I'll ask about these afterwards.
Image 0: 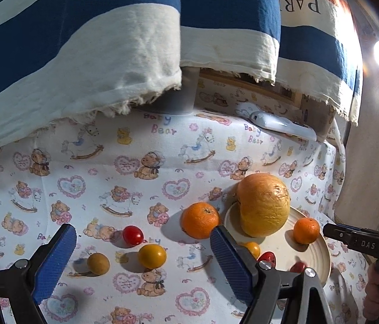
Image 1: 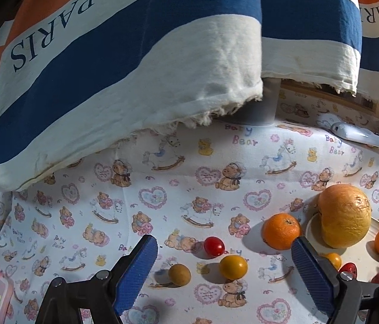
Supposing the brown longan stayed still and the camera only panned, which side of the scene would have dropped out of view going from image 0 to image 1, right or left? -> right
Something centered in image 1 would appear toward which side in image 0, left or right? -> left
